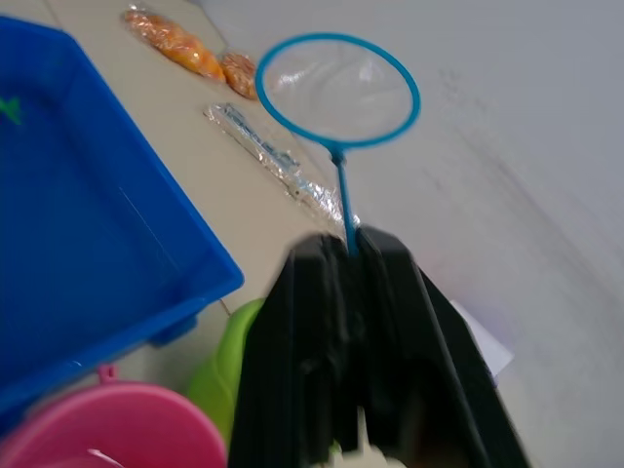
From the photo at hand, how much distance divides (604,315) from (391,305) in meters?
0.65

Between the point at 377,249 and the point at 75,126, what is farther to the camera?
the point at 75,126

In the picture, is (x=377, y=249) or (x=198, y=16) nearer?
(x=377, y=249)

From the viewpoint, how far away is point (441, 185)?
0.62m

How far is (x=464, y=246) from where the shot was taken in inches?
24.61

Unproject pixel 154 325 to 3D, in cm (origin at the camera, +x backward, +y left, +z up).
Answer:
(-21.6, 8.9, -5.4)

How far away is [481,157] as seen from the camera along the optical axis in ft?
1.95

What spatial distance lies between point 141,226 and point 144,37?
1.242 ft

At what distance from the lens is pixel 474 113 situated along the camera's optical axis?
1.920 feet

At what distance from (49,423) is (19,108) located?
291mm

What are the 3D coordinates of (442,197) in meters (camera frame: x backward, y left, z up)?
(-0.622, -0.213, 0.054)

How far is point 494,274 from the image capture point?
615 mm

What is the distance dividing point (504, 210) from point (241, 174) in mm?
403

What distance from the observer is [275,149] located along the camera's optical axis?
607 mm

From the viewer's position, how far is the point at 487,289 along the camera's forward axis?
623 millimetres

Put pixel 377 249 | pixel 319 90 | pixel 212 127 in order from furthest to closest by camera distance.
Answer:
pixel 212 127, pixel 319 90, pixel 377 249

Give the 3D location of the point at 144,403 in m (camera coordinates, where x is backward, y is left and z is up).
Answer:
(-0.184, 0.081, -0.084)

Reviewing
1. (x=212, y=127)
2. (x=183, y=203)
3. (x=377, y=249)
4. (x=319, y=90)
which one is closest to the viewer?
(x=377, y=249)

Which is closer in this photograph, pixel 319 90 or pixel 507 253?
pixel 319 90

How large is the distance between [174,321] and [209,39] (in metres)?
0.63

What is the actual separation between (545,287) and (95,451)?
614 mm

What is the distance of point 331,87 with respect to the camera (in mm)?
175

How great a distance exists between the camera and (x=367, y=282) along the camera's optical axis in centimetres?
7.1
